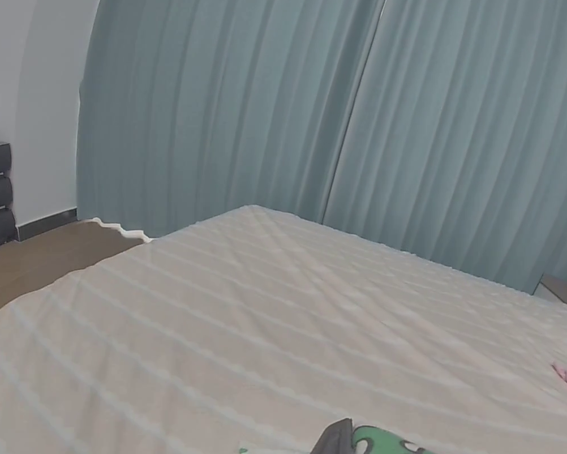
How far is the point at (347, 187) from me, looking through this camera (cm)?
138.4 cm
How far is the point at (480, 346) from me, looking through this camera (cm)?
55.9 cm
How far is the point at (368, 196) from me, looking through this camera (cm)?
136.5 cm
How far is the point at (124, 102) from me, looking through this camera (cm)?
162.8 cm
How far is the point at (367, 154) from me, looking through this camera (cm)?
132.3 cm
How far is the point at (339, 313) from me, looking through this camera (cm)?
61.9 cm
